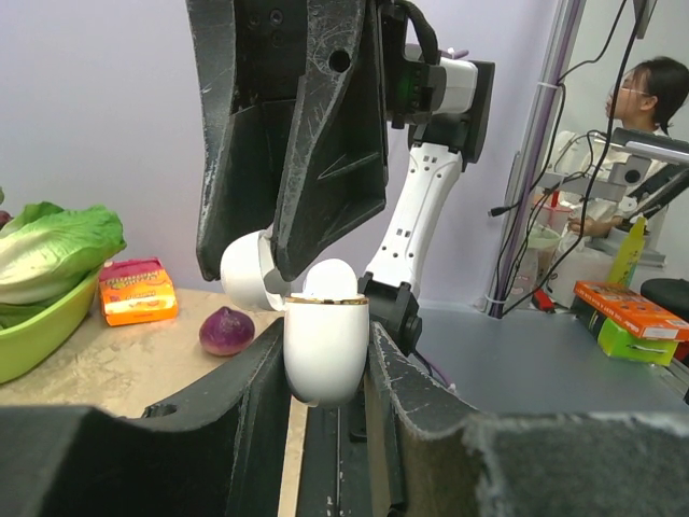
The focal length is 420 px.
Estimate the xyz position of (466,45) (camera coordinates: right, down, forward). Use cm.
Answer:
(18.5, -34.7, 66.8)

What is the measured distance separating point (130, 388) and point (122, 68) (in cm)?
51.2

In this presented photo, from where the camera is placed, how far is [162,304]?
65.1 cm

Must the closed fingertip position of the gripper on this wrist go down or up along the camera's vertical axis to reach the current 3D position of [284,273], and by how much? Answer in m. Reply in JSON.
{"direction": "up", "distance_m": 0.021}

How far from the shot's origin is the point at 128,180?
738 millimetres

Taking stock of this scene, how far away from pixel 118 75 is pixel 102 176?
0.566 feet

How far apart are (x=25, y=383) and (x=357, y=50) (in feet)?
1.80

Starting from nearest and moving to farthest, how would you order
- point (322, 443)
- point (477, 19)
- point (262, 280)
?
point (262, 280)
point (322, 443)
point (477, 19)

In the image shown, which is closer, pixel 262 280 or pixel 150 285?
pixel 262 280

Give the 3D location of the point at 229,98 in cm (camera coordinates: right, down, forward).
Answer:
(-4.5, -6.0, 15.4)

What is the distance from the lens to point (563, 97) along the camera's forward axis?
63.2cm

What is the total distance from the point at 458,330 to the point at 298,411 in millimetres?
350

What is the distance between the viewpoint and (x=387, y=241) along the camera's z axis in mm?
504

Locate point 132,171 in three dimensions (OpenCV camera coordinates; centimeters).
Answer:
(-38.4, -15.9, 73.3)

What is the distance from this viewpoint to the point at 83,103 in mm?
696

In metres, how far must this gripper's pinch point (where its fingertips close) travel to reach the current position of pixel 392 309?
0.33

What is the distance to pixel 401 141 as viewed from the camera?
0.73 metres

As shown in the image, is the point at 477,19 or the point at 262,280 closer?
the point at 262,280

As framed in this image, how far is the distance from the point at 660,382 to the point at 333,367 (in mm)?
758

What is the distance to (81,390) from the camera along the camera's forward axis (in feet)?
1.59

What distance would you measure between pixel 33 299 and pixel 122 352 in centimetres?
12.4

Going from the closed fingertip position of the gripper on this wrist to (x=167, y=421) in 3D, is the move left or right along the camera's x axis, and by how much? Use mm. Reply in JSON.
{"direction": "left", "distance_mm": 19}

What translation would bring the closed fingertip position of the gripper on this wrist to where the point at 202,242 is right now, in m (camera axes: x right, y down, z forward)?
(-0.039, -0.030, -0.016)

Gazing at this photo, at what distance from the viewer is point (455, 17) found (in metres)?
0.65

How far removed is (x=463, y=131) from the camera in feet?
1.70

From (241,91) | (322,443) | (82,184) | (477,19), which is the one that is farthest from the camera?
(82,184)
